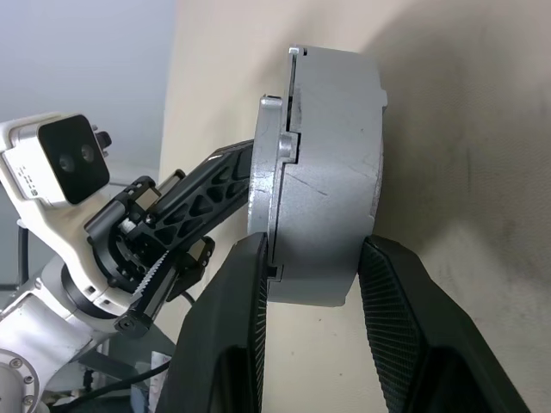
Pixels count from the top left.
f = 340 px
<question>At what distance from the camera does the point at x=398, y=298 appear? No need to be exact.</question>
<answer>Depth: 7 cm.</answer>
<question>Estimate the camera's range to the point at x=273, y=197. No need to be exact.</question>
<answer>9 cm or so.</answer>
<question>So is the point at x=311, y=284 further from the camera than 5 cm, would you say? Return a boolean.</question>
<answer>True</answer>
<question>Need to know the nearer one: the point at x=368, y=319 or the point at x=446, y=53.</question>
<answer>The point at x=368, y=319, by the look of it.</answer>
